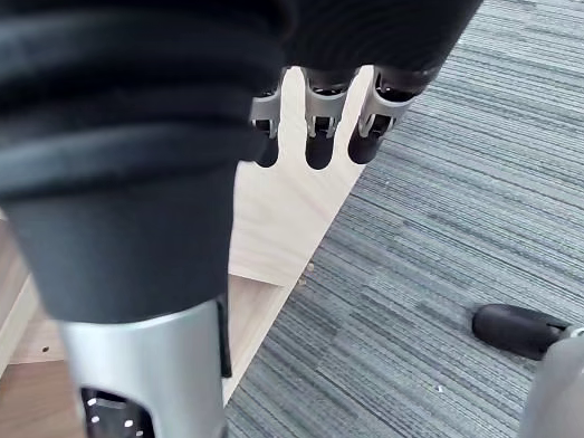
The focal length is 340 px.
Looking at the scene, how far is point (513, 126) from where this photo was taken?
1.999 feet

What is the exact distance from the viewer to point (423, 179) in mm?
638

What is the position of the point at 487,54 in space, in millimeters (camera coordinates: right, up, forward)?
(357, 301, 662)

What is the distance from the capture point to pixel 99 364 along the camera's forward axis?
5.1 cm

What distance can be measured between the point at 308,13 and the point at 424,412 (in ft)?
2.025

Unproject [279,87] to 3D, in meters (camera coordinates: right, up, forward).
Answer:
(-0.005, 0.052, 0.138)

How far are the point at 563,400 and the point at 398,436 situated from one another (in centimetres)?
38.4

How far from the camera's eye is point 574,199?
546mm

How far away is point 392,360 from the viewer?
0.569 m

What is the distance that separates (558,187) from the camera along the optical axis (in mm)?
559

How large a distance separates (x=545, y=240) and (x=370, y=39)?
60.3 cm

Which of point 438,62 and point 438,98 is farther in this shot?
point 438,98

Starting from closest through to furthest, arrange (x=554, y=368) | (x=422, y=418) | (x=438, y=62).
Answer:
1. (x=438, y=62)
2. (x=554, y=368)
3. (x=422, y=418)

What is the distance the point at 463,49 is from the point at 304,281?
535mm

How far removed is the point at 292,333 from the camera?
0.642m

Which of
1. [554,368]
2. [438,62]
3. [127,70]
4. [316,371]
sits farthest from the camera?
[316,371]

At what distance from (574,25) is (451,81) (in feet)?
0.674

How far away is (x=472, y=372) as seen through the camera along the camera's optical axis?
1.722 ft

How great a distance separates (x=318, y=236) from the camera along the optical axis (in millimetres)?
649

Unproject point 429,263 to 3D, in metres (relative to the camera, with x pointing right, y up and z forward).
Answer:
(0.235, -0.077, 0.593)

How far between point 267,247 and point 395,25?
430 mm

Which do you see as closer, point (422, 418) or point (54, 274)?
point (54, 274)

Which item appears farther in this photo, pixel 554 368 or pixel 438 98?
pixel 438 98
